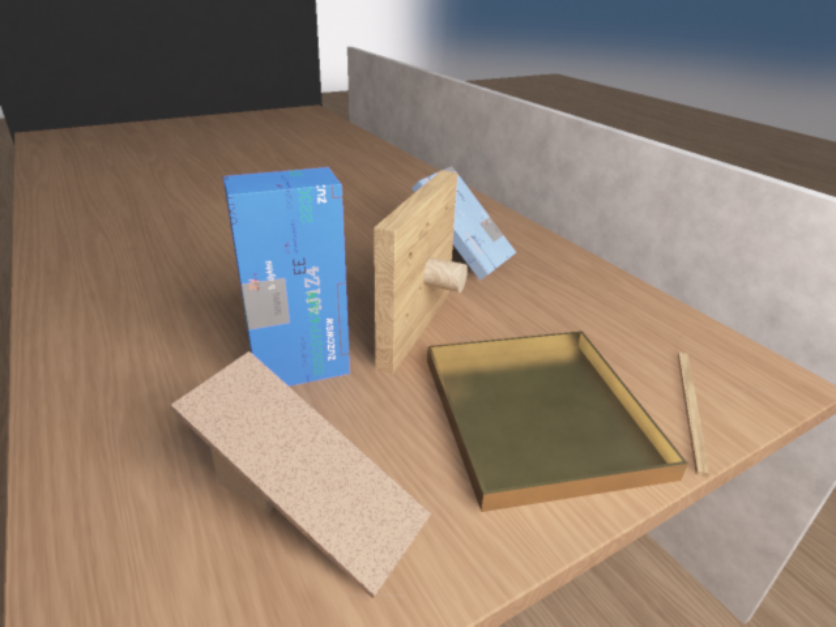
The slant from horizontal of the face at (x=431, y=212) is 90 deg.
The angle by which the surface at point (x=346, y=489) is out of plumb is 64 deg.
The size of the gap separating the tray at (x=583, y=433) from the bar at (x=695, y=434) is 20 mm.
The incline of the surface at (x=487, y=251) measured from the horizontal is 41 deg.
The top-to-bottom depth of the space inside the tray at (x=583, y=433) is 21 mm.
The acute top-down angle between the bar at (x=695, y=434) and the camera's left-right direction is 73 deg.
